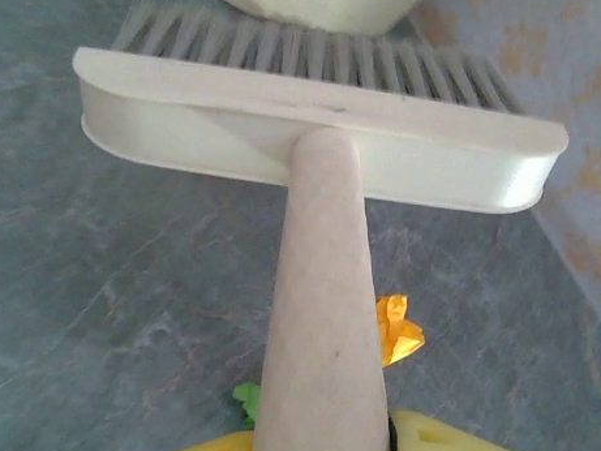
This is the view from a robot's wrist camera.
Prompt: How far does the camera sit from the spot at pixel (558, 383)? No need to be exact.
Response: approx. 39 centimetres

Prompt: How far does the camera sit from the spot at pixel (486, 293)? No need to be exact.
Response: approx. 39 centimetres

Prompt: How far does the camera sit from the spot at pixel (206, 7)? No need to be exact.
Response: approx. 37 centimetres

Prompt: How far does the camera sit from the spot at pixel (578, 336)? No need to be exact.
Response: approx. 43 centimetres

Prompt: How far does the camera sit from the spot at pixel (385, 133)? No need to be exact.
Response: approx. 15 centimetres

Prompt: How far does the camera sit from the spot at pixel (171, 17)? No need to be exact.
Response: approx. 19 centimetres

